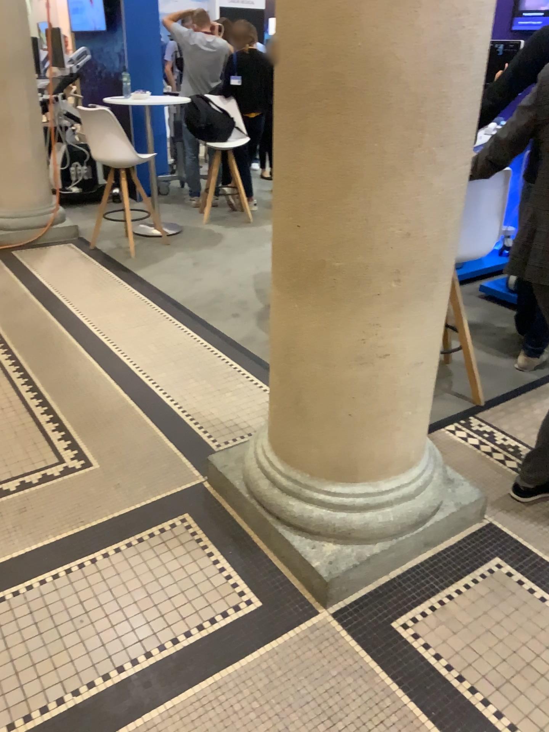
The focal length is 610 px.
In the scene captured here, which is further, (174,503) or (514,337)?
(514,337)

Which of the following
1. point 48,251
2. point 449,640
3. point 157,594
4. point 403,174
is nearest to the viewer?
point 403,174

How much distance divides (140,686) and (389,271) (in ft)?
4.09

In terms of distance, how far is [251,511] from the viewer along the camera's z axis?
6.75 feet

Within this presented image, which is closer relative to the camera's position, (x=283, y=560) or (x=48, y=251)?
(x=283, y=560)

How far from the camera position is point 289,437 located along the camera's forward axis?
193cm

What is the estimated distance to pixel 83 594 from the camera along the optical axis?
1.83 meters

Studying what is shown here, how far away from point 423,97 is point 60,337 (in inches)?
103

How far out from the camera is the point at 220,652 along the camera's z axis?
1.66 m

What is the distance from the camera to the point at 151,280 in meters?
4.32

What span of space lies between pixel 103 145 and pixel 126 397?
2.46 meters

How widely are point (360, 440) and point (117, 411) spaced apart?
1.33m

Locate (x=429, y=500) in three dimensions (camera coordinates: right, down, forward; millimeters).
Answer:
(495, 441, 1979)

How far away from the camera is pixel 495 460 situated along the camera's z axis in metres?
2.46

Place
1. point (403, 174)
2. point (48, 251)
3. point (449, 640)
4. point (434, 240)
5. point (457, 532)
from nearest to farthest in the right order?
point (403, 174) < point (434, 240) < point (449, 640) < point (457, 532) < point (48, 251)

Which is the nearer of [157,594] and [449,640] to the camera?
[449,640]

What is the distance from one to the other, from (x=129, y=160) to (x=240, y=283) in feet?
4.33

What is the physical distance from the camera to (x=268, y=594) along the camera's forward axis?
1.84 metres

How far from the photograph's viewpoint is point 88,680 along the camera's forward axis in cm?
159

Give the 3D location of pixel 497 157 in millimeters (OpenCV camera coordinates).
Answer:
(723, -674, 1996)

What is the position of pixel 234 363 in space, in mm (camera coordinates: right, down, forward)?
(-214, -4, 3186)

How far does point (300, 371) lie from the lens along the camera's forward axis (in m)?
1.79

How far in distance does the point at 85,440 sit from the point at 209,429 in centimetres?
51
